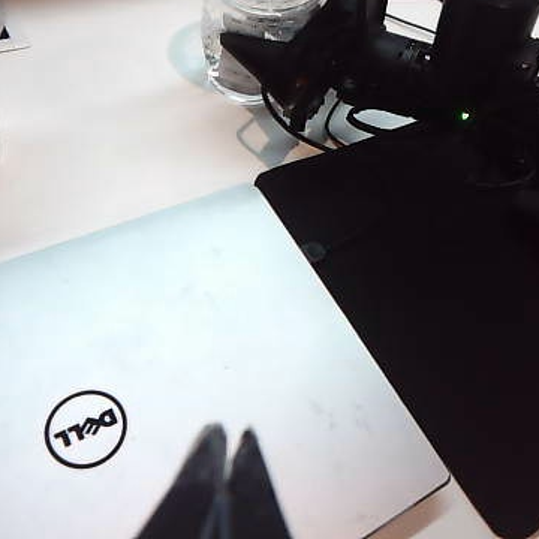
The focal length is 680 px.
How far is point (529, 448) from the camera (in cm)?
40.9
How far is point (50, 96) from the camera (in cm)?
52.6
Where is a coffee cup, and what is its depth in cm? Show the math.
Pixel: (247, 8)
Opposite edges: (202, 18), (307, 18)
Size in the image = 307 - 202 = 105 px
Actual size: about 8.0 cm
Distance from the camera = focal length * actual size / size in the image = 680 * 8.0 / 105 = 51.8 cm
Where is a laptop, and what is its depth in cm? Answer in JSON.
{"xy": [105, 390], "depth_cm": 36.7}
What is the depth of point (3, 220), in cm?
44.6
